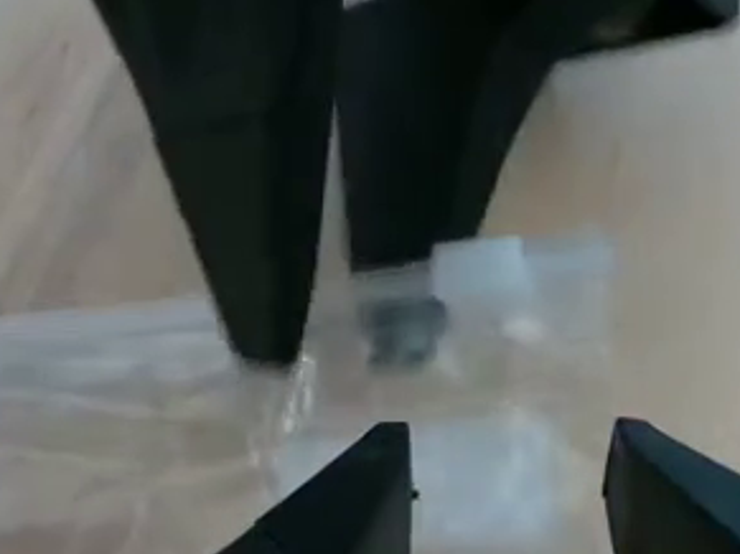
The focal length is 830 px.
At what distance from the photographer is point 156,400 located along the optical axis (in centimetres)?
17.2

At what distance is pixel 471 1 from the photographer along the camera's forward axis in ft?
0.478

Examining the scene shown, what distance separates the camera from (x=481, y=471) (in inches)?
6.55

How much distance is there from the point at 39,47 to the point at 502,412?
14.6cm

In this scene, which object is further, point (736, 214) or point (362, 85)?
point (736, 214)

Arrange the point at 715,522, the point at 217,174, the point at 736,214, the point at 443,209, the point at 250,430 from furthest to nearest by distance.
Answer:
the point at 736,214 → the point at 250,430 → the point at 443,209 → the point at 217,174 → the point at 715,522

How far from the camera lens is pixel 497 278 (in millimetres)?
187

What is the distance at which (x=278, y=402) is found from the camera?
0.172 m

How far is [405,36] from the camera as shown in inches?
6.12

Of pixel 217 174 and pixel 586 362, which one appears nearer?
pixel 217 174

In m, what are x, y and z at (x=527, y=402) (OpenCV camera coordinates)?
(0.034, 0.027, 0.173)

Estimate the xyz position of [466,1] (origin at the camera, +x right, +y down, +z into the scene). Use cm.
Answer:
(1.7, -4.9, 14.7)

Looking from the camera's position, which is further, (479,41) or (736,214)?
(736,214)

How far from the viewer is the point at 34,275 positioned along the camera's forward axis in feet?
0.605

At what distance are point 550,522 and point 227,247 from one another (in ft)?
0.288

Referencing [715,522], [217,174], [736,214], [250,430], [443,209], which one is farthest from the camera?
[736,214]

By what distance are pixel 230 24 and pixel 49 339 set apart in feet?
0.308

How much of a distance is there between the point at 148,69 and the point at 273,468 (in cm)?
8.2

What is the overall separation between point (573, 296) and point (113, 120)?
0.117 metres

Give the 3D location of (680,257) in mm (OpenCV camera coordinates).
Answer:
(73, -4, 190)

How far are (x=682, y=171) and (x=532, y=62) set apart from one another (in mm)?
76

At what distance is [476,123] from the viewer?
141 millimetres

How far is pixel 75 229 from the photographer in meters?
0.190
